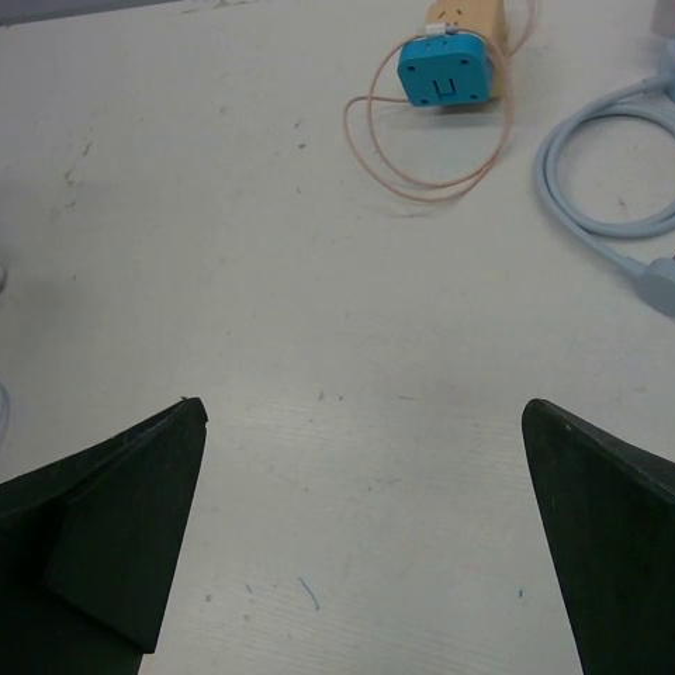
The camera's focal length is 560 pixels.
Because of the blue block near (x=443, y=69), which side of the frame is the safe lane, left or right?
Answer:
left
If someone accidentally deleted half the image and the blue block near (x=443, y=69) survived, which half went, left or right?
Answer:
left
